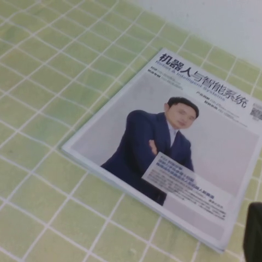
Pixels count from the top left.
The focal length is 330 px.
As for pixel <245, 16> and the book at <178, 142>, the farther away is pixel <245, 16>.
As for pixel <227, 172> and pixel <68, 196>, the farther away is pixel <227, 172>.
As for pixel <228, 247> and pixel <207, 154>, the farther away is pixel <207, 154>.
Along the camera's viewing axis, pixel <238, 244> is 36.6 centimeters out.
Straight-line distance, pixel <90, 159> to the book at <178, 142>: 12.4 centimeters.
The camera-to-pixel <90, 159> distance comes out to 39.0 centimeters.
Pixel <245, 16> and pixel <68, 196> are 42.3 centimeters apart.
